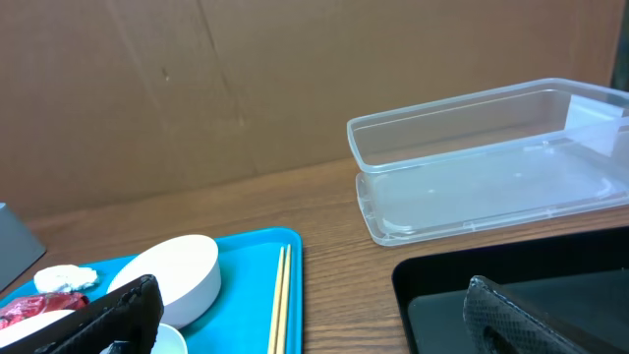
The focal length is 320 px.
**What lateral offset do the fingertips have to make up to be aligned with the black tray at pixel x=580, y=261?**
Right by 9.4 inches.

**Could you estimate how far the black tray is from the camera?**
~11.1 inches.

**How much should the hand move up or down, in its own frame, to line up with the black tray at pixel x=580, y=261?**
Down by 4.6 inches.

